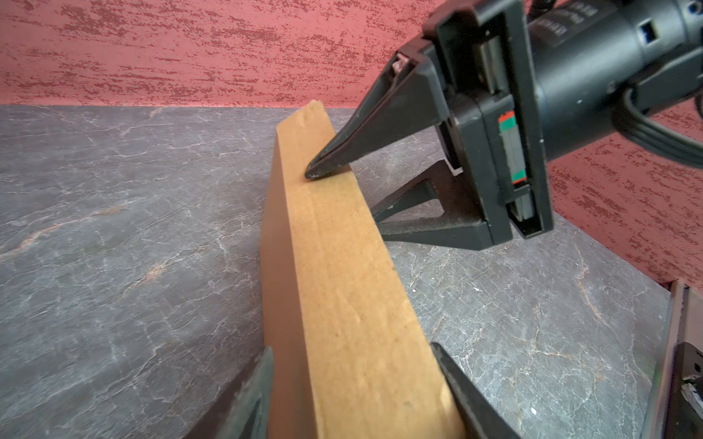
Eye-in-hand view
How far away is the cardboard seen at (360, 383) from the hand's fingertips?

2.4 cm

